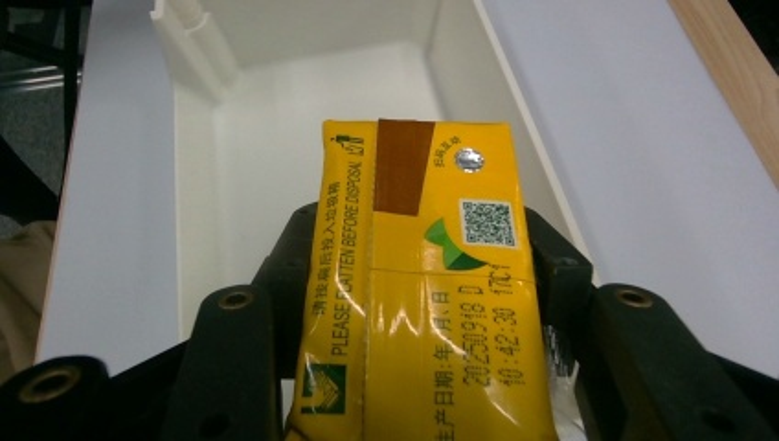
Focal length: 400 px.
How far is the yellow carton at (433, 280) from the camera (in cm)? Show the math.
Physical span ≈ 4.3 cm
Edges: (309, 280), (535, 280)
Span in pixels = 535 − 309 = 226 px
Depth = focal length × physical span ÷ span in pixels = 400 × 4.3 ÷ 226 = 7.6 cm
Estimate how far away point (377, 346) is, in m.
0.068
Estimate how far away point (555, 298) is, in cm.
7.7
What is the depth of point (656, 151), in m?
0.290
